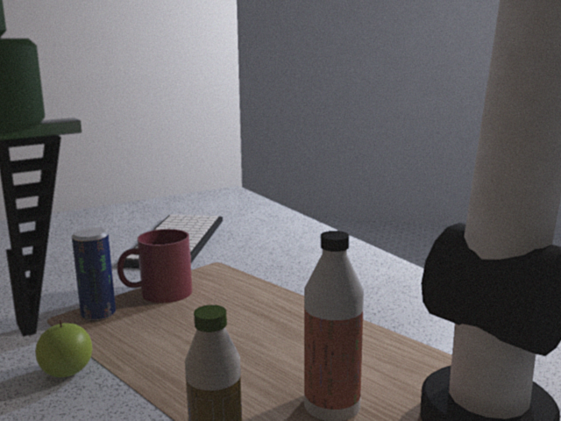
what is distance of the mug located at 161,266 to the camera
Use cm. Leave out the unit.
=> 91.0
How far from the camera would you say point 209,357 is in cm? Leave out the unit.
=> 52.5
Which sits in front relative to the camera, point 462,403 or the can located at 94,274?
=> point 462,403
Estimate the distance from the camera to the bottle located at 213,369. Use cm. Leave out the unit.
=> 52.4
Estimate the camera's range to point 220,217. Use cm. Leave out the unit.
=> 133.5
